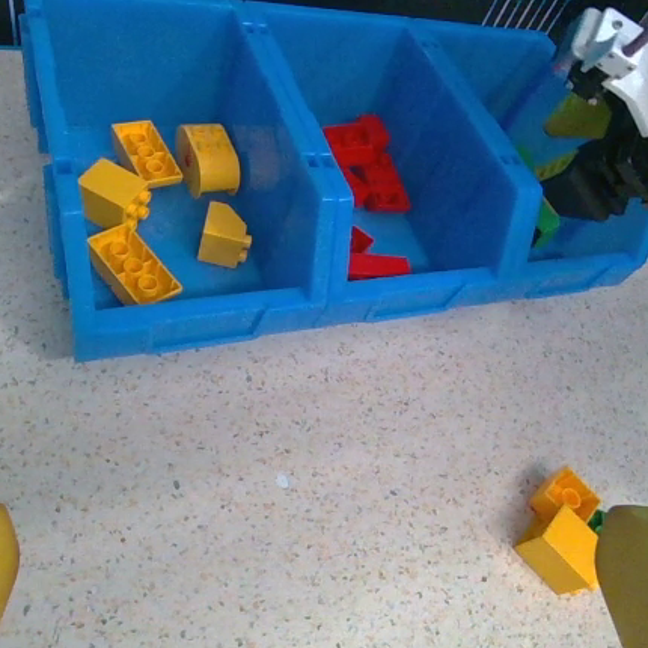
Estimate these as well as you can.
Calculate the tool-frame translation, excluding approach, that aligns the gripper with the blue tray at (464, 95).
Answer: right by 0.122 m and up by 0.023 m
